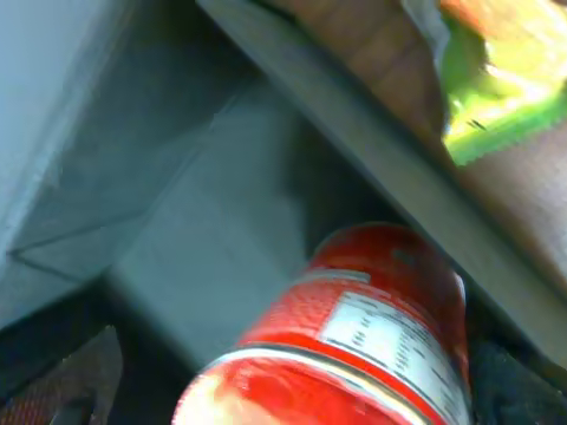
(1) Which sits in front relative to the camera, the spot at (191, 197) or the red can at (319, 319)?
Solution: The red can at (319, 319), by the look of it.
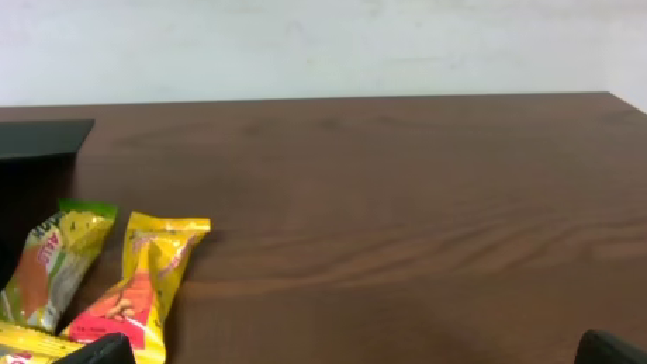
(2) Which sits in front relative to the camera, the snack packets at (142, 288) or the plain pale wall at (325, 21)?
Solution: The snack packets, by the look of it.
